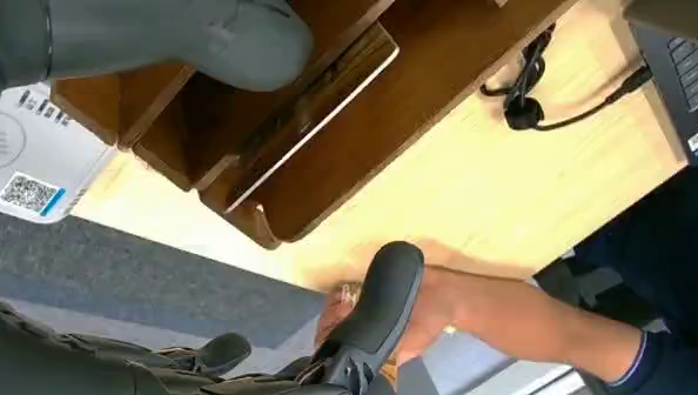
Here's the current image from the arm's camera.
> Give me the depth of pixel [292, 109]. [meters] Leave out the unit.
0.139
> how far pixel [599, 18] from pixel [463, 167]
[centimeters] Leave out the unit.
13.1
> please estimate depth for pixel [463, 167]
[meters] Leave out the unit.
0.403
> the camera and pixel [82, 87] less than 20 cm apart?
Yep.
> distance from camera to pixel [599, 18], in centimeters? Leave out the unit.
33.7
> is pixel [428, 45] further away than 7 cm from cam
Yep.
